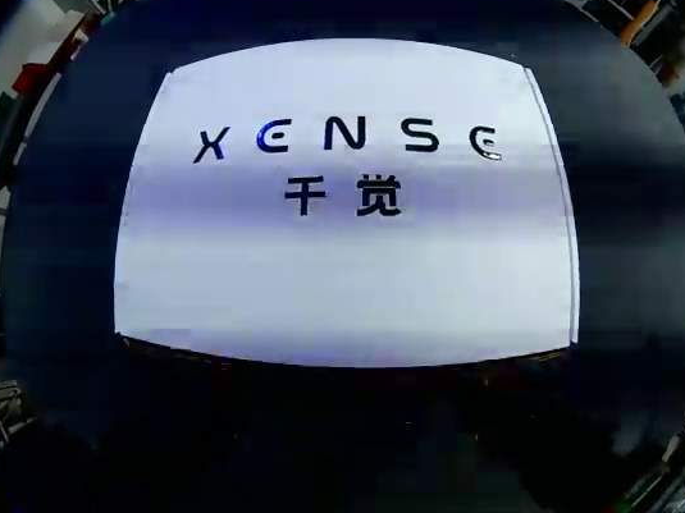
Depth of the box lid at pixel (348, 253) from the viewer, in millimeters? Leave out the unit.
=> 80
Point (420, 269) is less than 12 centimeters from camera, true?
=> yes
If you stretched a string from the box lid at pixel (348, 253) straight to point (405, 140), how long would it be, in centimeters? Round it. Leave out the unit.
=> 4
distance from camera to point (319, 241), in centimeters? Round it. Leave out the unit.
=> 8
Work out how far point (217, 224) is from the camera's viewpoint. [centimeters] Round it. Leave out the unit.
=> 8
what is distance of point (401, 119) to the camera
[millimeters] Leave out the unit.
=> 86
